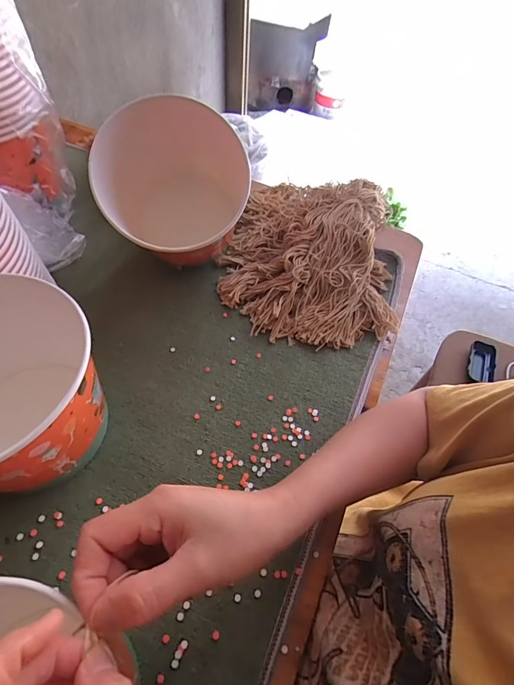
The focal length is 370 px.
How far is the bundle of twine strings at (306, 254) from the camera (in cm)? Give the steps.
Opposite edges: (219, 278), (389, 278)
True size ~ 23.0 cm
Size in the image = 389 - 219 = 170 px
Distance from the camera = focal length * true size / size in the image = 370 * 23.0 / 170 = 50.1 cm
